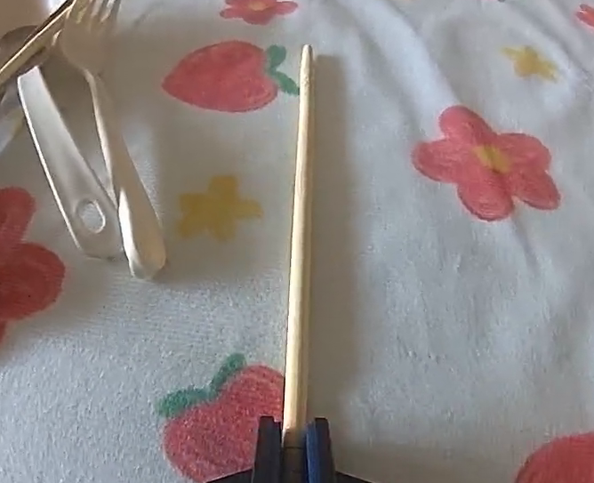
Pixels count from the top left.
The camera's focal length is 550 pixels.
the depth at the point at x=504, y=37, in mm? Close to 249 millimetres.
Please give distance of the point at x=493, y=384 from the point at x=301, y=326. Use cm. approx 5.4 centimetres
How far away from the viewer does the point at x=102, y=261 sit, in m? It's 0.155 metres away.
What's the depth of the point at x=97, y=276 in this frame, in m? The point at x=97, y=276 sits about 0.152 metres away.
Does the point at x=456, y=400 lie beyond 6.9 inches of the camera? no
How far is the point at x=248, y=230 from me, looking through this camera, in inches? I'd say 6.5 inches.
